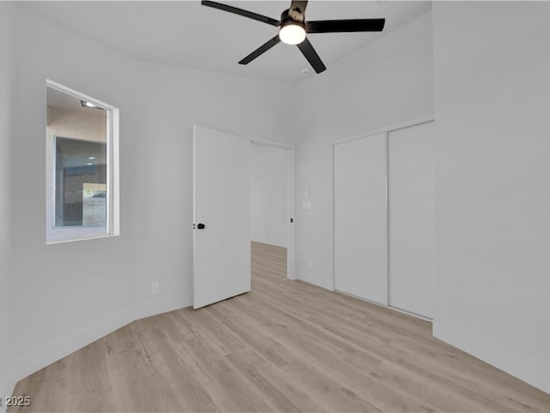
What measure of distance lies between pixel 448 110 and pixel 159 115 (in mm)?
2909

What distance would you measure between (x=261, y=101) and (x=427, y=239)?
2.82 m

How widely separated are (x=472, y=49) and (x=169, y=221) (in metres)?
3.29

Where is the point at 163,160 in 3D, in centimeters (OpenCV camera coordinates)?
(-126, -53, 307)

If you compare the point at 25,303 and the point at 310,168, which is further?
the point at 310,168

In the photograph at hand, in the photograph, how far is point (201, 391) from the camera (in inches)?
68.6

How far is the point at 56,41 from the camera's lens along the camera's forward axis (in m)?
2.29

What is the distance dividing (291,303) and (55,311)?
2254mm

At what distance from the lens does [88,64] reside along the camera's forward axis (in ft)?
8.26

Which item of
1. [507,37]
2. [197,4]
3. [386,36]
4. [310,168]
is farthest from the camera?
[310,168]

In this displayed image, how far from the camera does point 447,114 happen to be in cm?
222

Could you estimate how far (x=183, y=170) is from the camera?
320 centimetres

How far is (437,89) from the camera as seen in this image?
2.30m

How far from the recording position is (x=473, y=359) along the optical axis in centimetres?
198

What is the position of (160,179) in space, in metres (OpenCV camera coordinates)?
(-1.28, -0.31, 3.05)

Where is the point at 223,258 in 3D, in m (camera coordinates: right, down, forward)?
(-0.63, 0.65, 3.34)

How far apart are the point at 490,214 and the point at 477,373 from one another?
1.14 m

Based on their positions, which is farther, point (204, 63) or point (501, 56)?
point (204, 63)

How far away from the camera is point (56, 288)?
2.25m

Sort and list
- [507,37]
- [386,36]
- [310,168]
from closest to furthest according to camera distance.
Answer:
[507,37] → [386,36] → [310,168]

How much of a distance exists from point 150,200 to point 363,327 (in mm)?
2612

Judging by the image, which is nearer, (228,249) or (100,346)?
(100,346)

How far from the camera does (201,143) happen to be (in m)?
3.10
